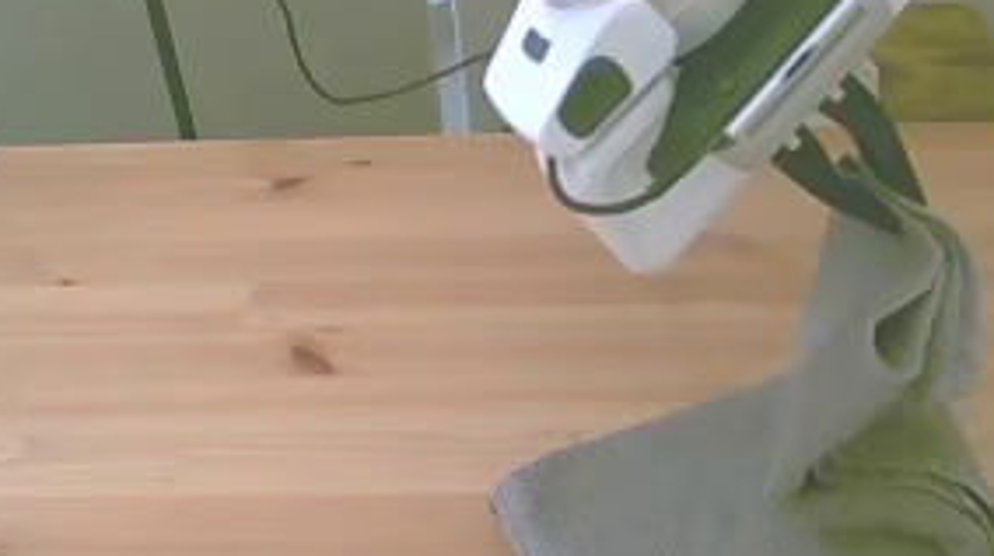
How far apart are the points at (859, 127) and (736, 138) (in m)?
0.066
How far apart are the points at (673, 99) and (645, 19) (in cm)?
5.7
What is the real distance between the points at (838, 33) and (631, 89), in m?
0.102
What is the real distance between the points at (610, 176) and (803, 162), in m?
0.097
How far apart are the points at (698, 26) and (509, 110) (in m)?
0.082
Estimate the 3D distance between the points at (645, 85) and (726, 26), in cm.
3.8
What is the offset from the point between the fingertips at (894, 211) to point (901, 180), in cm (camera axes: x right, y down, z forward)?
-0.2, -1.4, -2.2
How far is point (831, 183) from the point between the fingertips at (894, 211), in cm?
5.4
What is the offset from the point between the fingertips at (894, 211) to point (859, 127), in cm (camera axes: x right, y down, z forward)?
-2.5, -3.6, -4.5
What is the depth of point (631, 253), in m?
0.570
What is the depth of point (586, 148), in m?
0.532
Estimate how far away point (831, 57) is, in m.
0.570
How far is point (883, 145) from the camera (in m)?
0.612
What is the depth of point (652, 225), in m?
0.570
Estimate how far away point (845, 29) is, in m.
0.567
